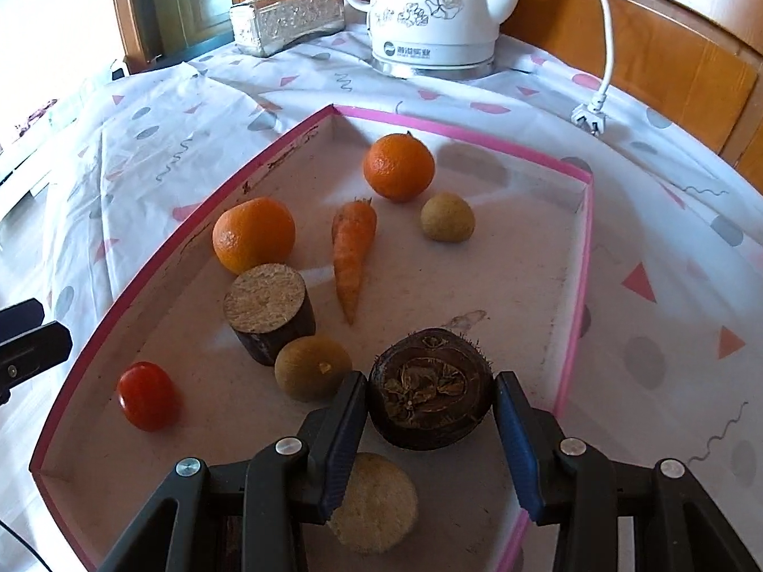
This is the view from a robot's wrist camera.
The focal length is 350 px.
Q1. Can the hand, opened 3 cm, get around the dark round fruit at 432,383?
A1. No

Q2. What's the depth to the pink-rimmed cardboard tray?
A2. 16.9 cm

